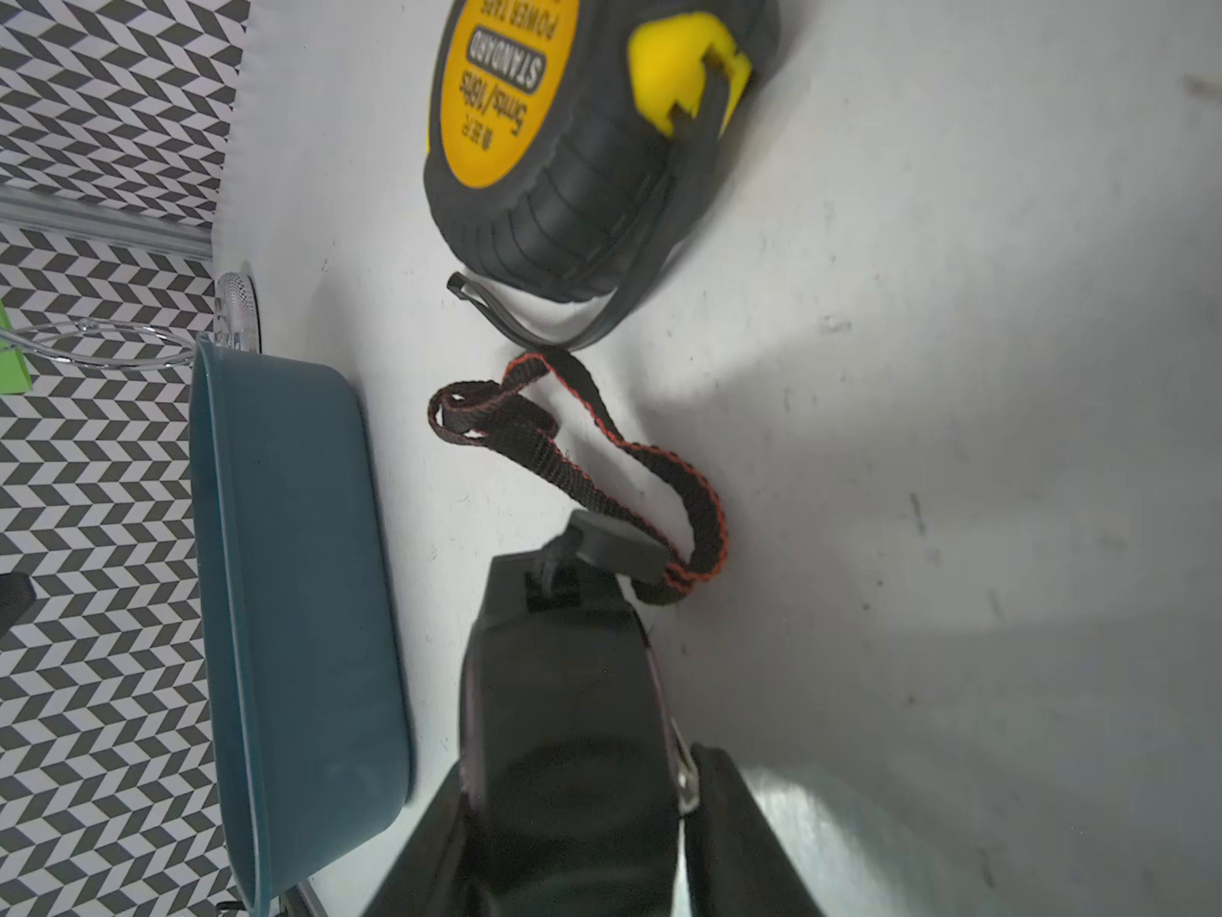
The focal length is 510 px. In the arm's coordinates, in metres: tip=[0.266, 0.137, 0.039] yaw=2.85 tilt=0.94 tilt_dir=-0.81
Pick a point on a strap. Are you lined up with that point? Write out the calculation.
Strap: at (515, 437)
Going straight down, the gripper lands at: (660, 714)
Error right in the picture ≈ -0.025 m
Error up in the picture ≈ 0.057 m
Picture right, in the arm's axes = (cos(yaw), sin(yaw)) = (cos(2.85), sin(2.85)) = (-0.958, 0.287)
Picture up, in the arm's axes = (-sin(yaw), cos(yaw)) = (-0.287, -0.958)
Move = error right × picture right + error up × picture up = -0.025 × (-0.958, 0.287) + 0.057 × (-0.287, -0.958) = (0.008, -0.062) m
Target = tip + move = (0.266, 0.137) + (0.008, -0.062) = (0.274, 0.075) m
Distance to move = √(0.008² + (-0.062)²) = 0.063 m
Lined up (within 0.02 m)? 0.063 ≥ 0.02, so no
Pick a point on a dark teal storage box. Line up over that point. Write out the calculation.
Dark teal storage box: at (312, 746)
Going straight down, the gripper lands at: (660, 714)
Error right in the picture ≈ -0.133 m
Error up in the picture ≈ -0.051 m
Picture right, in the arm's axes = (cos(yaw), sin(yaw)) = (cos(2.85), sin(2.85)) = (-0.958, 0.287)
Picture up, in the arm's axes = (-sin(yaw), cos(yaw)) = (-0.287, -0.958)
Move = error right × picture right + error up × picture up = -0.133 × (-0.958, 0.287) + (-0.051) × (-0.287, -0.958) = (0.142, 0.011) m
Target = tip + move = (0.266, 0.137) + (0.142, 0.011) = (0.408, 0.148) m
Distance to move = √(0.142² + 0.011²) = 0.142 m
Lined up to begin with (within 0.02 m)? 0.142 ≥ 0.02, so no
